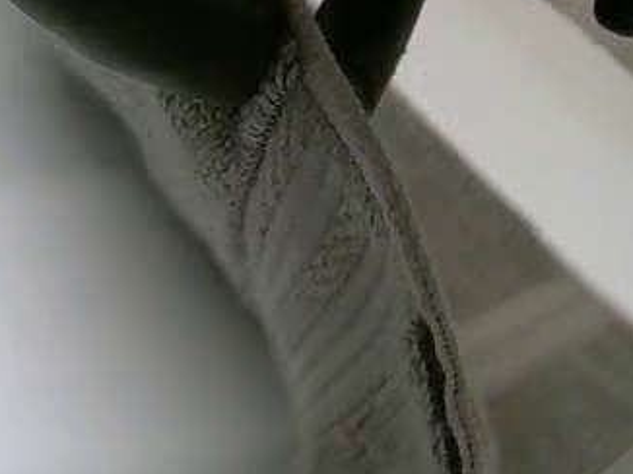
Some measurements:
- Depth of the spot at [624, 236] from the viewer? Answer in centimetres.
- It's about 50.7 cm away.
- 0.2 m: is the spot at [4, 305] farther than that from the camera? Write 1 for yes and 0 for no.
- 1
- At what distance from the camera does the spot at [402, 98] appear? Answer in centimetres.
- Somewhere near 53.0 cm.
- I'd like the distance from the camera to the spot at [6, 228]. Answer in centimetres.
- 29.8 cm or so.
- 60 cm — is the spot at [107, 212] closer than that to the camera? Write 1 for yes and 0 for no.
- 1
